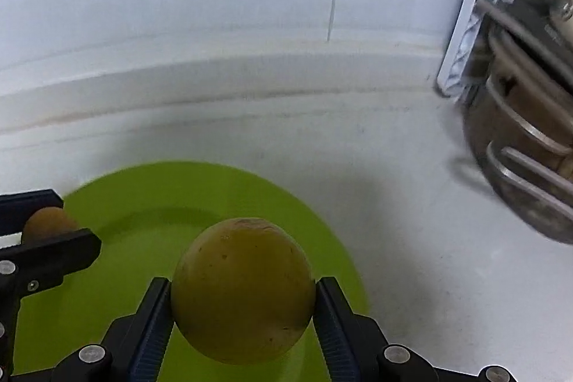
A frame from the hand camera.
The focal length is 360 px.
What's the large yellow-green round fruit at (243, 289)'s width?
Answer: 4.5 cm.
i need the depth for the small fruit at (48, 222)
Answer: 14.4 cm.
